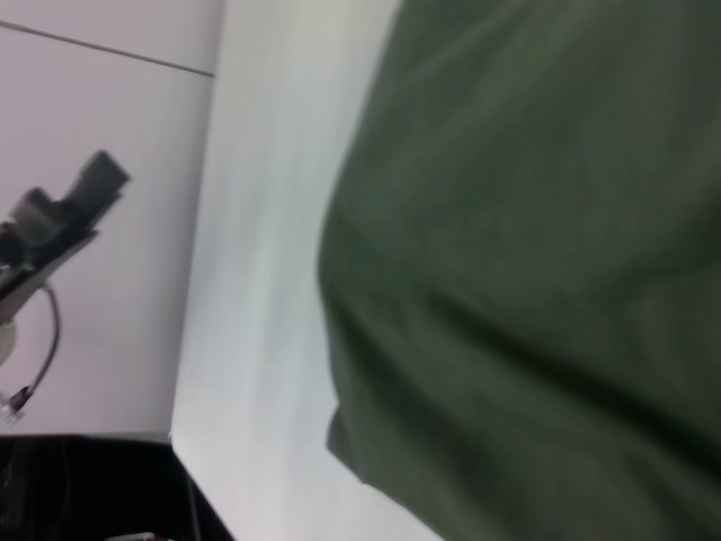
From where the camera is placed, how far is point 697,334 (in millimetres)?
207

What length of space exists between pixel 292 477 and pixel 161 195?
39.4 centimetres

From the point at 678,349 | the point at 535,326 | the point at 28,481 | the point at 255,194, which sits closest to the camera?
the point at 678,349

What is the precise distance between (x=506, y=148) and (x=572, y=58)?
0.042m

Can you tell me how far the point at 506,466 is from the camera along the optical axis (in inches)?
10.43

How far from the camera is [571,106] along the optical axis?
25.6 cm

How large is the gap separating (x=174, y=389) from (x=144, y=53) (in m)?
0.365

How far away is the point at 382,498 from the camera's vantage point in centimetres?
36.0

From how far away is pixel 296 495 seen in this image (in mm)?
455

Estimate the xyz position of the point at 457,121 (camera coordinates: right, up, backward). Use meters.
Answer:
(0.041, 0.069, -0.309)

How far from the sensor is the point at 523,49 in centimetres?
28.0

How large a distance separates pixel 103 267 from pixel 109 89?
18.3cm

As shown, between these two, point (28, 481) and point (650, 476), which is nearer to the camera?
point (650, 476)

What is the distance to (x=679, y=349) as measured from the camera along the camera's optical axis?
0.211 metres

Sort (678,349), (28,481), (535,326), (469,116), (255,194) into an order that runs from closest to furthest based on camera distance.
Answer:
(678,349), (535,326), (469,116), (255,194), (28,481)

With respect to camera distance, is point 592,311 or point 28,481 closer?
point 592,311

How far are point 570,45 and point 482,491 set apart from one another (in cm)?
17.6

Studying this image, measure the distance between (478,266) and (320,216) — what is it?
8.33 inches

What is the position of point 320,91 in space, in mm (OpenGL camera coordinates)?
(-34, 129, -488)

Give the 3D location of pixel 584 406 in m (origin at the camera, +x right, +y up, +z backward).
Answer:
(0.074, -0.046, -0.236)

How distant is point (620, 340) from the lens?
23.0 cm

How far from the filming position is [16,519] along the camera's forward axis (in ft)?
4.558

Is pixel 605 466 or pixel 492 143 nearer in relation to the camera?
pixel 605 466
